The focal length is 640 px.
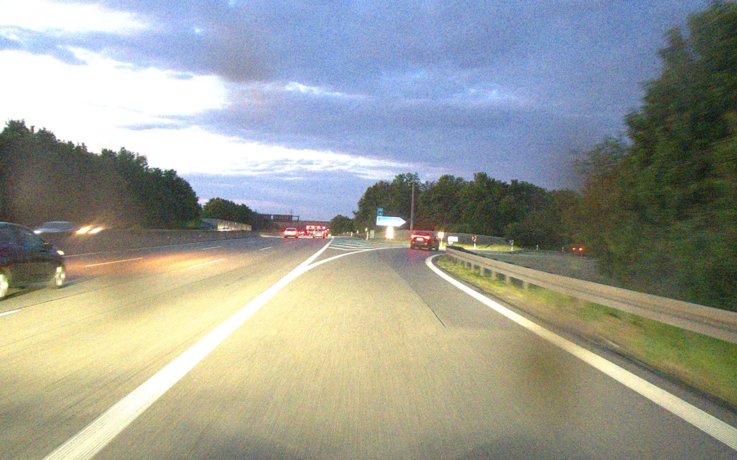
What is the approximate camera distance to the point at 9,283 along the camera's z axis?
12.4 meters

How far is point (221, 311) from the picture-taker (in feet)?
36.9

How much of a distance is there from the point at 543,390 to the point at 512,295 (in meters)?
9.31

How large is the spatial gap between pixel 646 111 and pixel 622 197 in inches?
102

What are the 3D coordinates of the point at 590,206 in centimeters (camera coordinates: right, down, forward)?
(843, -86, 2427)

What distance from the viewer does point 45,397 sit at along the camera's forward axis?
5641mm

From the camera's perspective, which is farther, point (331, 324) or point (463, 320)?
point (463, 320)

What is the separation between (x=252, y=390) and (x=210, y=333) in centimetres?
307

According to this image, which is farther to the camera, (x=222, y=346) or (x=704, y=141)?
(x=704, y=141)

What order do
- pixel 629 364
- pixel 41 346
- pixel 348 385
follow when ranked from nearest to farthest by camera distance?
pixel 348 385, pixel 629 364, pixel 41 346

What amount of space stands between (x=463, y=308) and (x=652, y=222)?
992cm

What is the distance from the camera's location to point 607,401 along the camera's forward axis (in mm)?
5669

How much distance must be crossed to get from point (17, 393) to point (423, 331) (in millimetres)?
5373

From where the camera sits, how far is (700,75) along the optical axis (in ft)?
59.7

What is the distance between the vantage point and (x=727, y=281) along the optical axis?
1371 centimetres

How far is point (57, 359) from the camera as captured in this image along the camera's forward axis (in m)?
7.27

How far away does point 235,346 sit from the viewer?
7972 millimetres

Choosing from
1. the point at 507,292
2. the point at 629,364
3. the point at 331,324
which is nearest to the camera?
the point at 629,364

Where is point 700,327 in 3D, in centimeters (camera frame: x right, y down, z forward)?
(373, 104, 715)

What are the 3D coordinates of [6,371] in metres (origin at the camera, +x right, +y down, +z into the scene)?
(-3.68, 1.37, 6.58)

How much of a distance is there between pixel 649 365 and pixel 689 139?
1317 centimetres

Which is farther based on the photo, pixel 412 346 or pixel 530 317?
pixel 530 317

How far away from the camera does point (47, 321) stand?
9999mm
